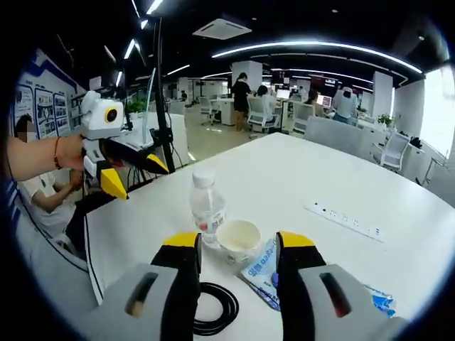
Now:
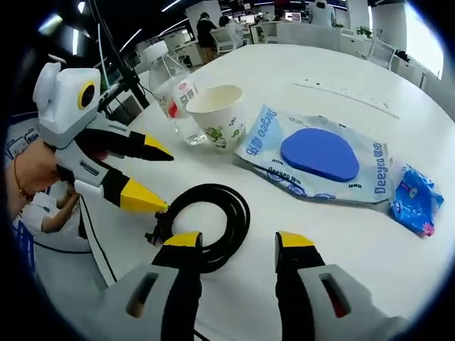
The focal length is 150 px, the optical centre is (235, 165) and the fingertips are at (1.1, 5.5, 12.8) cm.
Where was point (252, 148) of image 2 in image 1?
[253, 270]
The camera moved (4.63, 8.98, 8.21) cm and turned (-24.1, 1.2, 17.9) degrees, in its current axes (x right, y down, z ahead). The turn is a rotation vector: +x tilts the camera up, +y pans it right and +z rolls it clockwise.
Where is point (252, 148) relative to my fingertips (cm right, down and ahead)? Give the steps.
Match in image 1: (253, 270)
Lens distortion: too large to triangulate
Depth: about 19.5 cm
Right of the camera = (x - centre x) * depth / focal length = (252 - 235) * 19.5 / 150 = 2.2 cm
Down from the camera = (y - centre y) * depth / focal length = (148 - 165) * 19.5 / 150 = -2.2 cm
Offset = (right, down, depth) - fingertips = (2.2, -2.2, 19.5) - (1.1, 5.5, 12.8) = (1.1, -7.7, 6.7) cm
Is that point where the fingertips would close? no
